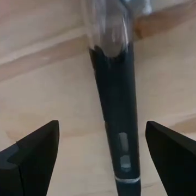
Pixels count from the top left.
### To center the gripper on the black handle @ (x=118, y=109), go left or right?
right

### Can you tell how far the black handle @ (x=118, y=109) is from the camera?
about 12.7 centimeters

